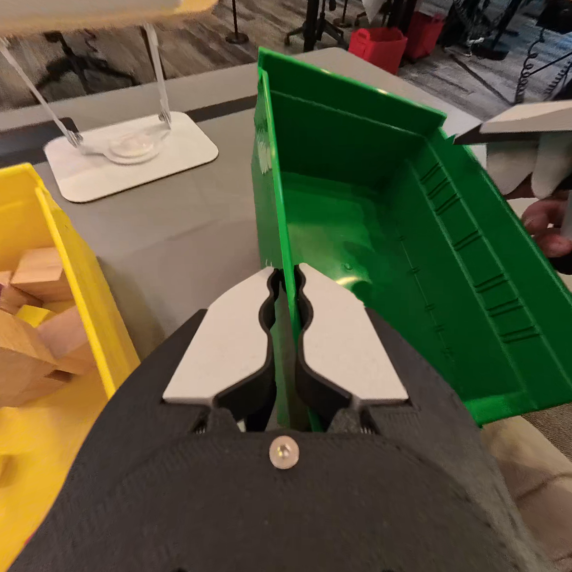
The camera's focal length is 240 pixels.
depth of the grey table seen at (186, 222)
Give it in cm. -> It's about 32cm away.
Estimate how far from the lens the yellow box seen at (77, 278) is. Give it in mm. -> I'd estimate 155mm.
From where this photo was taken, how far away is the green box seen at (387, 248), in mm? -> 269mm.
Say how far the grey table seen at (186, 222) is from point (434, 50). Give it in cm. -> Around 402cm.
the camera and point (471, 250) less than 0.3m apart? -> yes
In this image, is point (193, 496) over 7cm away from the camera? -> no
